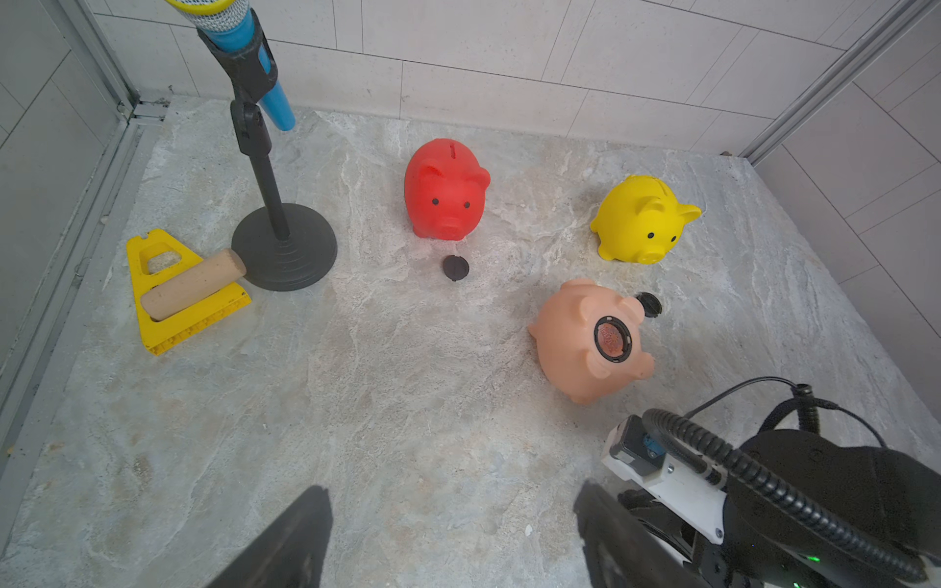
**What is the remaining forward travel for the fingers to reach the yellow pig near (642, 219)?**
Looks like 368 millimetres.

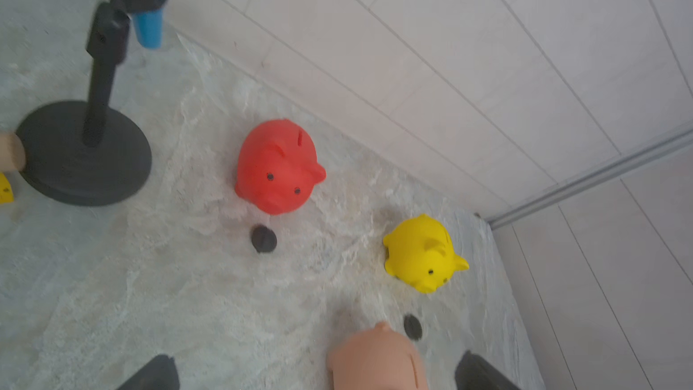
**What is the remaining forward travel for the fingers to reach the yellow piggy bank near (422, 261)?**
Looks like 303 millimetres.

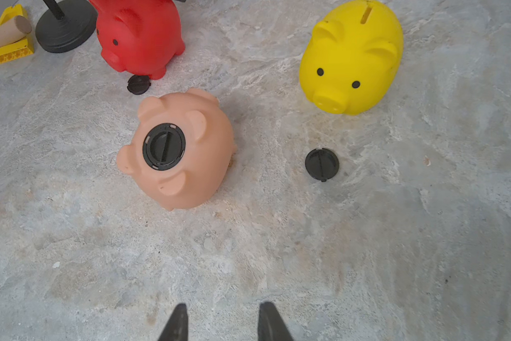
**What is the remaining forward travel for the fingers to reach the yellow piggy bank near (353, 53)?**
Looks like 222 millimetres.

